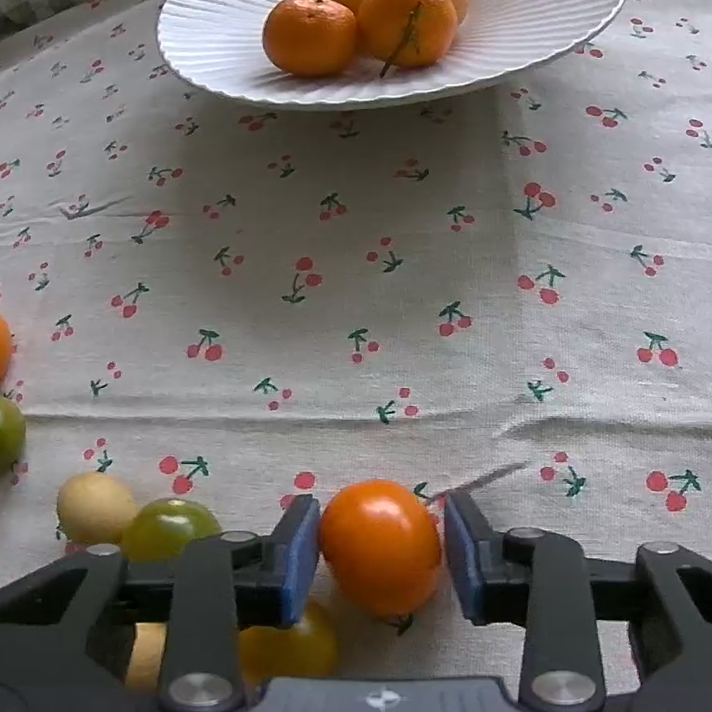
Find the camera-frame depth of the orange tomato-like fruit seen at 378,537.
Around 5.0 inches
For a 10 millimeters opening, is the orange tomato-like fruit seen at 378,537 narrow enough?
No
